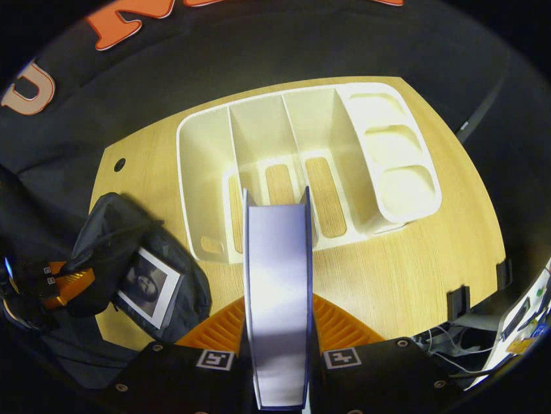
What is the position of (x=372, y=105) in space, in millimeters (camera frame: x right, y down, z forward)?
(151, -182, 268)

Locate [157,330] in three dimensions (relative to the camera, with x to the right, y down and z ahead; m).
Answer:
(-0.262, 0.307, 0.332)

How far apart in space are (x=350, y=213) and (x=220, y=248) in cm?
26.5

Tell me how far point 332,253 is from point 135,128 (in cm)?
74.1

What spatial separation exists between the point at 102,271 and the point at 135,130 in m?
0.56

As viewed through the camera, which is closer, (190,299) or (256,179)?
(190,299)

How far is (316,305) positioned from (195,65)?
0.55 meters

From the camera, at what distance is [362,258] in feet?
1.17

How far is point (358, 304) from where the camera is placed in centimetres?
33.0

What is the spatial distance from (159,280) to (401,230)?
50.1 centimetres

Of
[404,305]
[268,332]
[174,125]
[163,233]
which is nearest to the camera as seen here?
[268,332]

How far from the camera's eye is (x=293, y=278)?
111 millimetres

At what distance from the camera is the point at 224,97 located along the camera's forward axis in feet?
1.79

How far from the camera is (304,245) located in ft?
0.38

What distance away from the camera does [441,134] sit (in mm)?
411

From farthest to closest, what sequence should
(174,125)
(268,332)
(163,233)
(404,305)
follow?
(174,125), (163,233), (404,305), (268,332)

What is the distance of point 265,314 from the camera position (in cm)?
10.3

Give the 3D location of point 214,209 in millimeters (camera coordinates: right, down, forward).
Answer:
(-123, 6, 407)

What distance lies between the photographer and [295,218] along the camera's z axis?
0.398 ft

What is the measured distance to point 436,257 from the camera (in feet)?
1.06

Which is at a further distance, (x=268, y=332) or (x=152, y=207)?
(x=152, y=207)

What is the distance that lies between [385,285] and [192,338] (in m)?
0.36

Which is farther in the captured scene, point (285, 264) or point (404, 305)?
point (404, 305)
